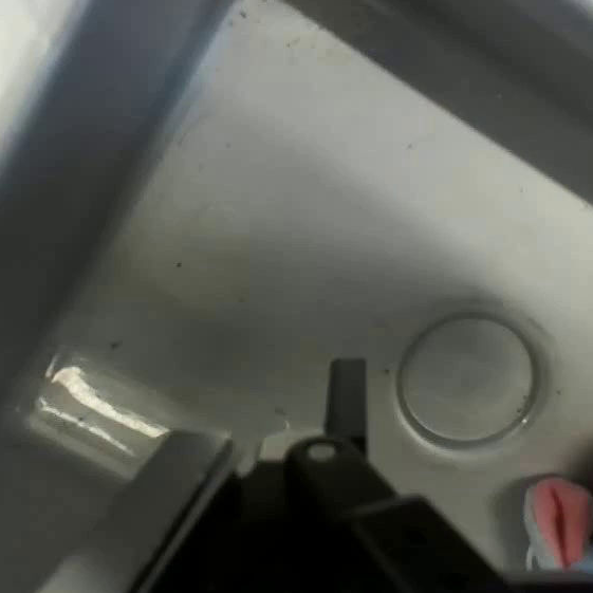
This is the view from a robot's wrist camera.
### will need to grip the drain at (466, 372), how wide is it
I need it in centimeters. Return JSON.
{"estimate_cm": 3.9}

